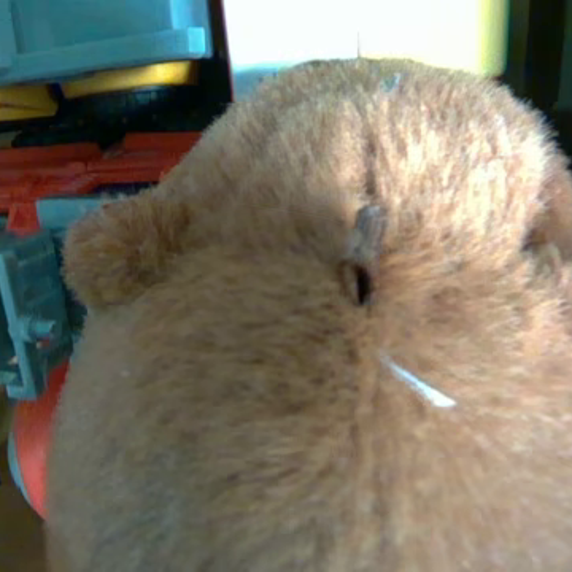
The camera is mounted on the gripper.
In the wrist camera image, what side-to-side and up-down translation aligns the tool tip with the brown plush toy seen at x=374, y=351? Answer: 1.6 cm to the right, then 4.2 cm up.
